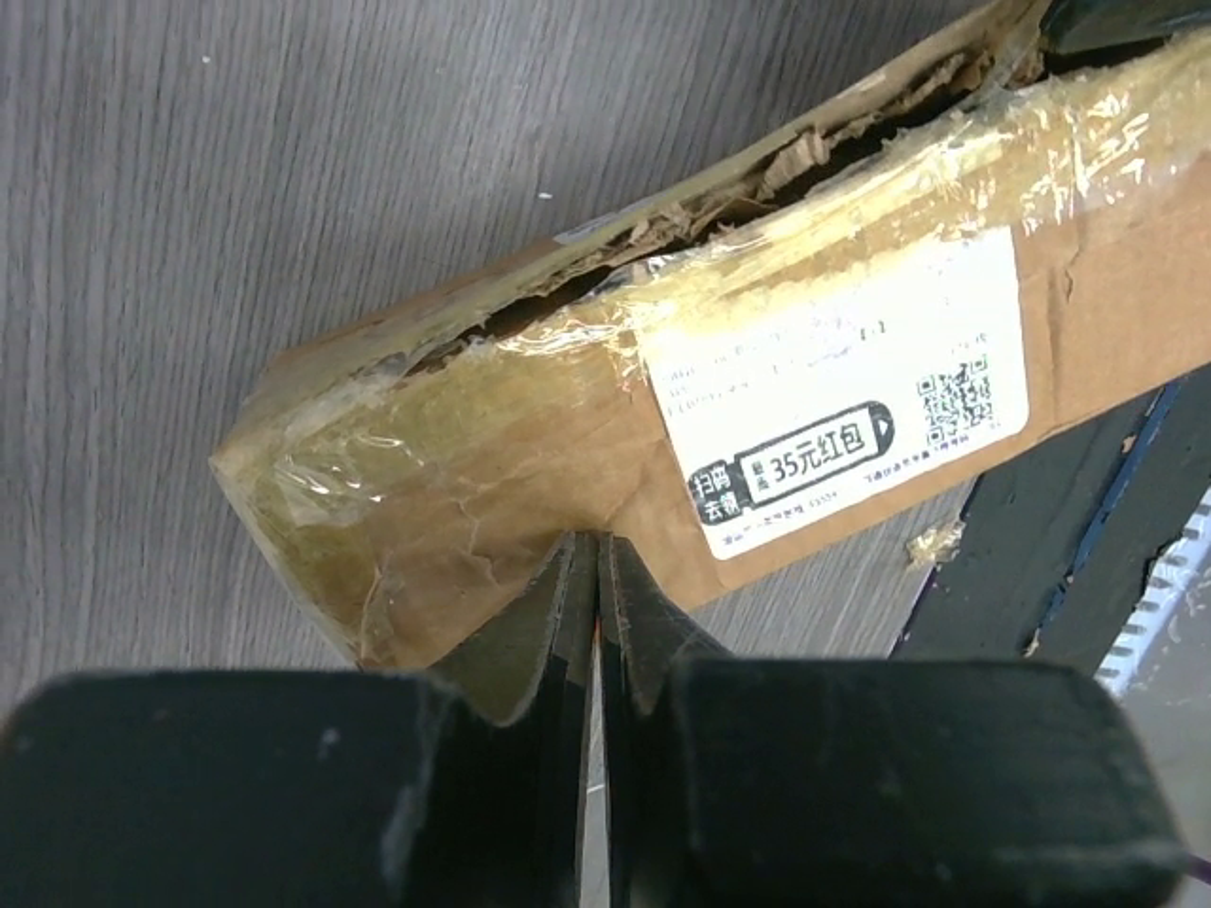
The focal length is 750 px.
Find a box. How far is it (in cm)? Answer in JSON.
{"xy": [956, 263], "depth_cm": 14.1}
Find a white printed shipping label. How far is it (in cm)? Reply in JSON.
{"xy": [873, 383], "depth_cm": 14.7}
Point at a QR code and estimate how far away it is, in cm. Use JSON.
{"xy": [956, 398], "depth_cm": 15.3}
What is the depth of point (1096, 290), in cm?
15.0
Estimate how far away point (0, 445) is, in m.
0.173
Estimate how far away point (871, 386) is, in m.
0.147
